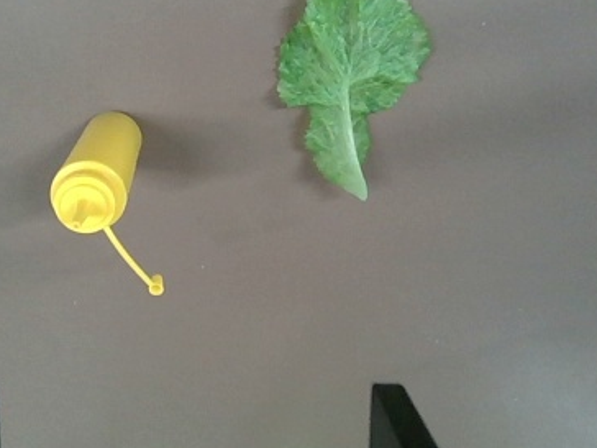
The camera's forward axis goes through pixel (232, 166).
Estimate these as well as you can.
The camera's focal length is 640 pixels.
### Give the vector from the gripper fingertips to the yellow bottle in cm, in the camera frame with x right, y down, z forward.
(-7.5, -4.9, 22.2)

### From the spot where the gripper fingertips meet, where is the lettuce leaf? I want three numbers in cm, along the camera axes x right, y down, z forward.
(10.9, -15.3, 33.4)

